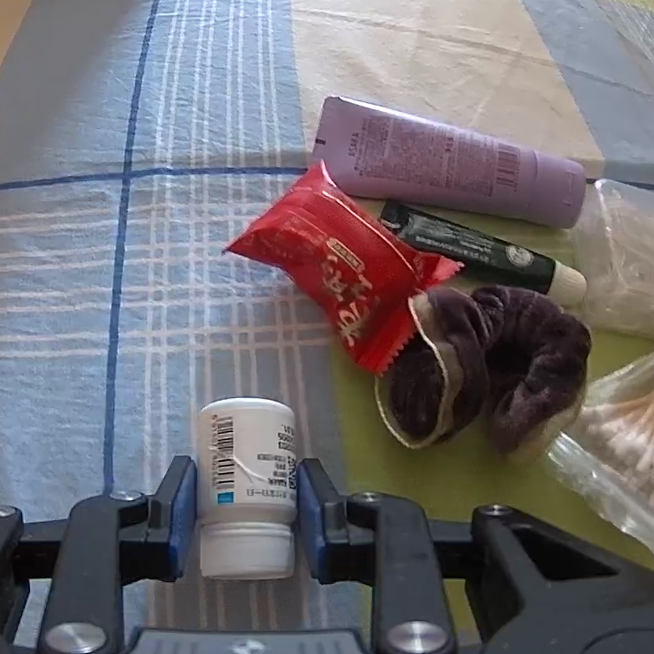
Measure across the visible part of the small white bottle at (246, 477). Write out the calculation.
Real size ≈ 4.6 cm
Endpoints: (246, 397), (246, 579)
Apparent size = 579 - 397 = 182 px
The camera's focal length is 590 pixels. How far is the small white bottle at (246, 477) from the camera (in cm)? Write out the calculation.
Distance = focal length × real size / apparent size = 590 × 4.6 / 182 = 14.9 cm
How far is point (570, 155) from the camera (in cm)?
23.4
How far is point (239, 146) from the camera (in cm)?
23.0
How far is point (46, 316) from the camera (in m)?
0.198
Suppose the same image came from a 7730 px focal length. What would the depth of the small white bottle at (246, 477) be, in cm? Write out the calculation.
Distance = focal length × real size / apparent size = 7730 × 4.6 / 182 = 195.4 cm
